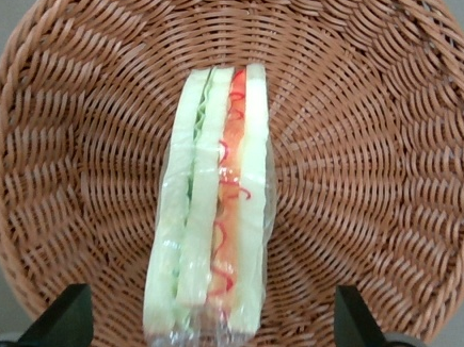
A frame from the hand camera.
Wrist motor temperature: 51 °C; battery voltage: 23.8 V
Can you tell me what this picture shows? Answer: A sandwich in clear plastic wrap lies in a brown woven basket, with the dark tips of a gripper at the bottom edge.
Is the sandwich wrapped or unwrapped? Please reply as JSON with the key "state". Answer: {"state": "wrapped"}
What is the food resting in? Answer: It is resting in a round, brown woven basket.
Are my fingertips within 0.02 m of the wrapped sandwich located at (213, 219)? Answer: no
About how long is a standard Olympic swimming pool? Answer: An Olympic swimming pool is 50 metres long.
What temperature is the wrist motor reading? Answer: 51 °C
